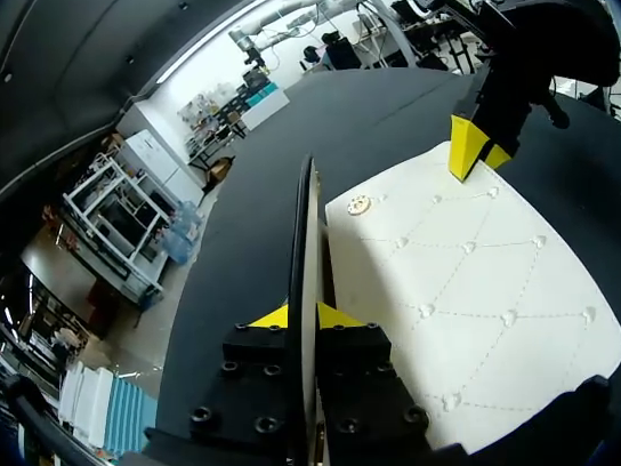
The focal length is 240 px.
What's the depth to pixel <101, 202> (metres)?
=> Approx. 2.57 meters.
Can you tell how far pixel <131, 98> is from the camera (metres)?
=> Approx. 3.85 meters.
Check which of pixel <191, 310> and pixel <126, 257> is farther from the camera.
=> Pixel <126, 257>.
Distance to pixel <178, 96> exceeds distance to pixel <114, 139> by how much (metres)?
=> Approx. 0.98 meters.
